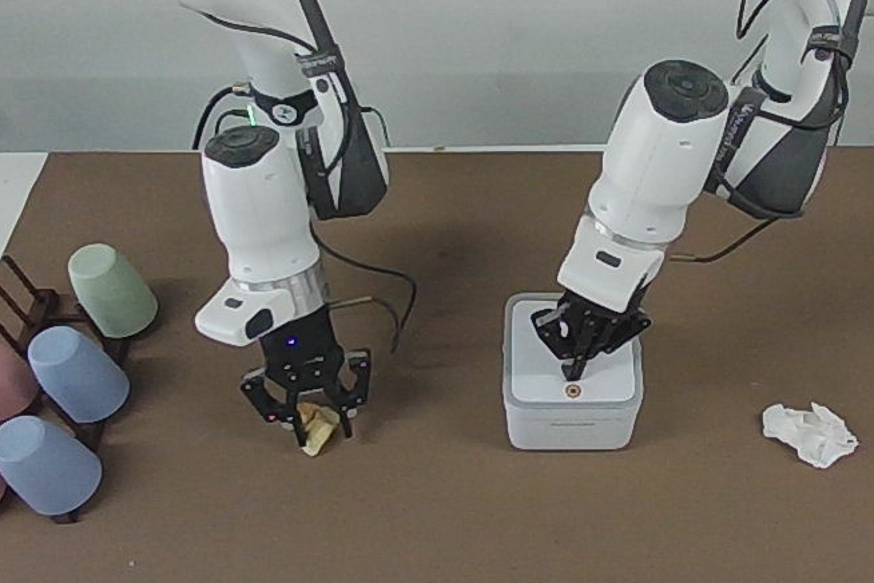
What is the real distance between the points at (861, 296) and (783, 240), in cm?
13.0
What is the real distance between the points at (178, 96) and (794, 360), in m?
1.568
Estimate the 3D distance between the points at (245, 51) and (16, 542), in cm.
71.1
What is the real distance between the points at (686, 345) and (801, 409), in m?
0.162
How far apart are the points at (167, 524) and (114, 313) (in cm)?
26.6
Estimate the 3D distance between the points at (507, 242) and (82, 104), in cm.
135.9
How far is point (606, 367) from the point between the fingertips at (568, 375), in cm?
4.1
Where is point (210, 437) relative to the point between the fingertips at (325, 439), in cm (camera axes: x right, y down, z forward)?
-13.8, 0.1, 1.7
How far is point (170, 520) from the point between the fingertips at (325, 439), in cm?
18.4
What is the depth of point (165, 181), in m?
1.194
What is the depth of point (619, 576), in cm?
87.3
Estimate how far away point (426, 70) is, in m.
1.890
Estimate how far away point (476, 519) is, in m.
0.904
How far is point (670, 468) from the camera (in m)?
0.945
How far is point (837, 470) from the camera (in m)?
0.944
